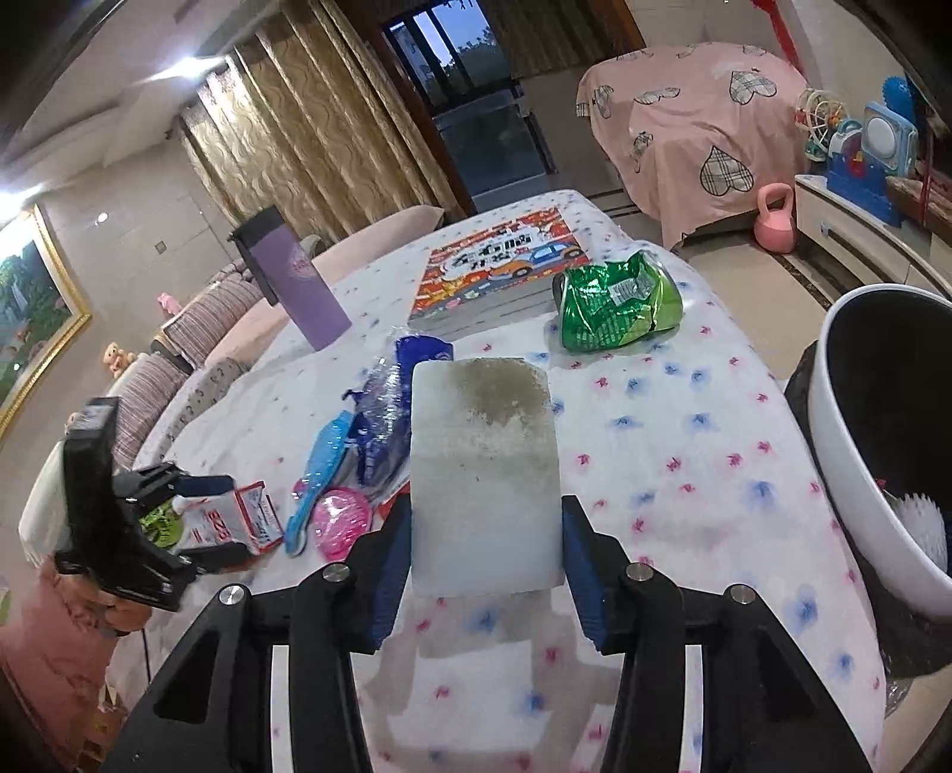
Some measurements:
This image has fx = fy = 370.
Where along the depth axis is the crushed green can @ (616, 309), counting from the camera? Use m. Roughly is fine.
The camera is 0.21 m from the crushed green can @ (616, 309).
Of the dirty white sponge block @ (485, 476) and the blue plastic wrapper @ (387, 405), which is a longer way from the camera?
The blue plastic wrapper is the more distant one.
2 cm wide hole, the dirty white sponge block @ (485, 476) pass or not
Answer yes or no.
No
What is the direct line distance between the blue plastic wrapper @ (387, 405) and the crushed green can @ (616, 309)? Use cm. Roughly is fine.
Close to 15 cm.
